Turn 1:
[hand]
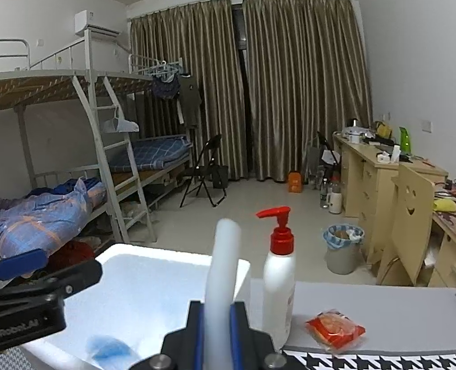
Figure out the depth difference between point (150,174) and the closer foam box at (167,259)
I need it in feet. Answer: It's 8.6 feet deeper.
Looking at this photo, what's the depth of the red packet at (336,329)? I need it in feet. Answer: Somewhere near 1.0 feet.
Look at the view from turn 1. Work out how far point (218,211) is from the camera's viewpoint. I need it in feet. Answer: I'd estimate 9.3 feet.
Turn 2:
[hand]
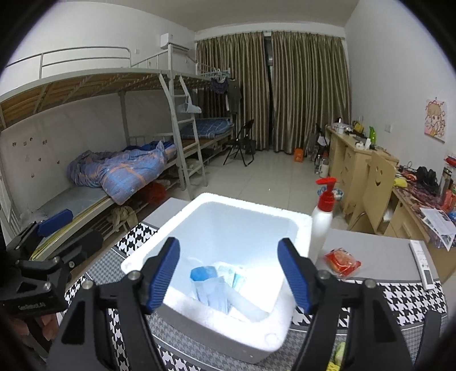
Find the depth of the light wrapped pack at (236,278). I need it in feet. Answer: Roughly 0.9 feet from the viewpoint.
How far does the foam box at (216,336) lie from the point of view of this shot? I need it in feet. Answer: I'd say 0.4 feet.
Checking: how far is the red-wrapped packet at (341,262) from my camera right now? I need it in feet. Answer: Approximately 1.0 feet.
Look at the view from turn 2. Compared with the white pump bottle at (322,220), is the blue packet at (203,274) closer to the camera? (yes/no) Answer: yes
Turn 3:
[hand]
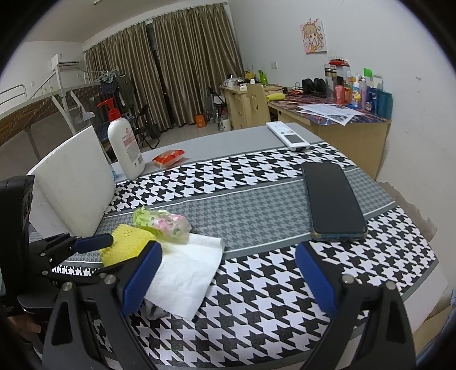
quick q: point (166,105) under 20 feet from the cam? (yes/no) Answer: yes
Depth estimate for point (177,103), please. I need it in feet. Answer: Roughly 10.7 feet.
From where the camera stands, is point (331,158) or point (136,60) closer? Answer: Going with point (331,158).
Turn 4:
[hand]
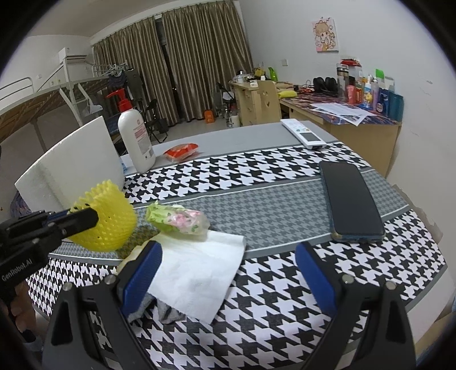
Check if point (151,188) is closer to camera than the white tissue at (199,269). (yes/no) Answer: no
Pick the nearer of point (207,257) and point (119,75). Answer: Point (207,257) is closest.
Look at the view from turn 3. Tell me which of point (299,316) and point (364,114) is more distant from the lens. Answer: Probably point (364,114).
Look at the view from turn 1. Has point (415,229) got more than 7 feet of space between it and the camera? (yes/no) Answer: no
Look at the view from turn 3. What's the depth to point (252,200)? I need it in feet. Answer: Its depth is about 0.8 feet.
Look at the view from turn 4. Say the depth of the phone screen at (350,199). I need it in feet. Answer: Approximately 0.6 feet.
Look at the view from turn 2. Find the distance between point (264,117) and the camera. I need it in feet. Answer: Roughly 11.1 feet from the viewpoint.
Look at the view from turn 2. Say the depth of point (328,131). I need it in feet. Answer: Depth: 8.8 feet.
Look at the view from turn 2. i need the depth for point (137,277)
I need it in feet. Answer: Roughly 0.2 feet from the viewpoint.
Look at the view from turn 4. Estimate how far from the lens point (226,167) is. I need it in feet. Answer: The camera is 1.1 feet from point (226,167).
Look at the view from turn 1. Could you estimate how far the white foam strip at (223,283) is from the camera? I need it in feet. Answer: It's 0.4 feet away.
